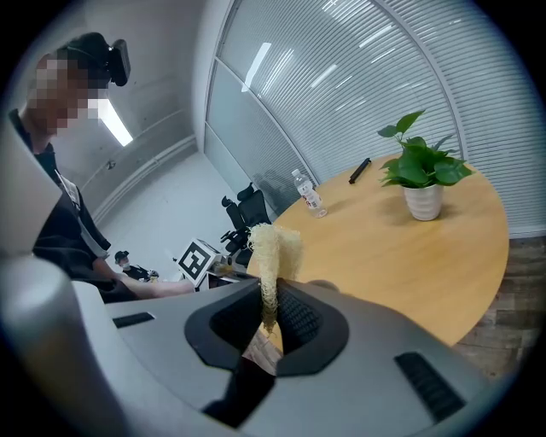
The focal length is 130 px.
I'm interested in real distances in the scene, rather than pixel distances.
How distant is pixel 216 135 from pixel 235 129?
2.043 ft

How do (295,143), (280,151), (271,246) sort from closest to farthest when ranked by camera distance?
(271,246) → (295,143) → (280,151)

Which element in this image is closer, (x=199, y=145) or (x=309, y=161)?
(x=309, y=161)

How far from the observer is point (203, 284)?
0.626ft

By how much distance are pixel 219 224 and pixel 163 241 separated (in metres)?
1.303

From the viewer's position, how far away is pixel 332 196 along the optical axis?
2.102ft

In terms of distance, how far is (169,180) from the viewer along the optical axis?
2.425m

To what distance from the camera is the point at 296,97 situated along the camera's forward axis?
746 millimetres

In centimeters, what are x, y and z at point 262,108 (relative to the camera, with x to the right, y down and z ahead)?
(-10.1, -100.9, 100.1)

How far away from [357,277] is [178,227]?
10.104 feet

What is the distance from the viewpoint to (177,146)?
7.598 feet

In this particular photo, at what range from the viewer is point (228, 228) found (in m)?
2.724

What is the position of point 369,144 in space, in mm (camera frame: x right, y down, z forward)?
(613, -455, 641)

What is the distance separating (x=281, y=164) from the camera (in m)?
1.362

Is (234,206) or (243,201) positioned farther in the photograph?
(234,206)

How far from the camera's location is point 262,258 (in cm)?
9.5

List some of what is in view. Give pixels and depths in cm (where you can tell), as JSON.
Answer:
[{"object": "dark pen", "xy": [358, 170], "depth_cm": 61.9}, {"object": "scrubber", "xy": [275, 248]}]

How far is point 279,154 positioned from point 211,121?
4.583 ft
